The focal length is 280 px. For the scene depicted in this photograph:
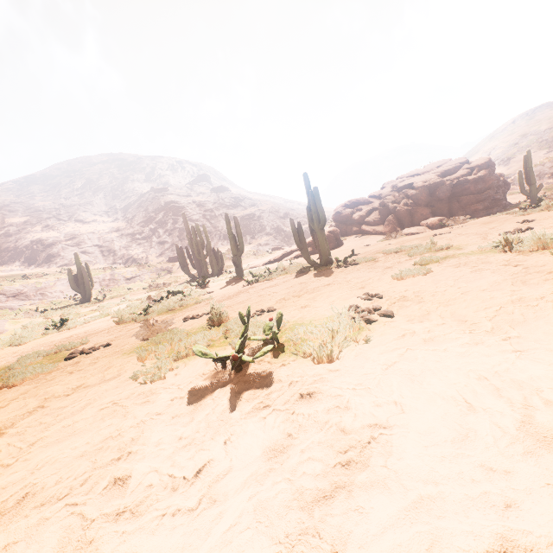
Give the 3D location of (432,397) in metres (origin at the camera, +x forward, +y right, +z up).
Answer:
(1.89, 1.07, -0.83)

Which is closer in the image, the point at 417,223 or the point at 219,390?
the point at 219,390

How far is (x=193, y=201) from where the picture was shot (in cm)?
6350

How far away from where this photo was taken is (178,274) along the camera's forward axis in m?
33.4

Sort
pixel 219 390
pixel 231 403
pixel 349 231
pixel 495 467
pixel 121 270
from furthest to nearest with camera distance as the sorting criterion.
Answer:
1. pixel 121 270
2. pixel 349 231
3. pixel 219 390
4. pixel 231 403
5. pixel 495 467

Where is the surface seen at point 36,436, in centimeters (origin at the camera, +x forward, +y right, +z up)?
(268, -232, -155)

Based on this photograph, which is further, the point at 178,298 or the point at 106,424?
the point at 178,298

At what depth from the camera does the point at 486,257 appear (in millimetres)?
5941

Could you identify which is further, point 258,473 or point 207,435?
point 207,435

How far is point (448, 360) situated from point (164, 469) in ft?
7.46

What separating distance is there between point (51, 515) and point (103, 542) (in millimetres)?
572

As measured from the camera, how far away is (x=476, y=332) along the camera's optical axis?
2.67m

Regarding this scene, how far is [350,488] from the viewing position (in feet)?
4.52

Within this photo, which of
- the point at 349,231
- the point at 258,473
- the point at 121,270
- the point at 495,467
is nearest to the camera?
the point at 495,467

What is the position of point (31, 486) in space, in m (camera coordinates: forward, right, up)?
(1.96, -1.74, -1.49)

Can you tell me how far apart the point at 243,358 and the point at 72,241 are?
6379 cm

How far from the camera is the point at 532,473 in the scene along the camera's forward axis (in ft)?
4.07

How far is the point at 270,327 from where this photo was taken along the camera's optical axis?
3699mm

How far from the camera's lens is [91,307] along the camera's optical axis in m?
17.1

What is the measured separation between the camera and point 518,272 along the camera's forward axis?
427cm

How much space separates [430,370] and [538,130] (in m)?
78.5

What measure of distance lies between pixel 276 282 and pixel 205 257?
38.4 feet

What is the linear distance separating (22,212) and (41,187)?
56.2ft
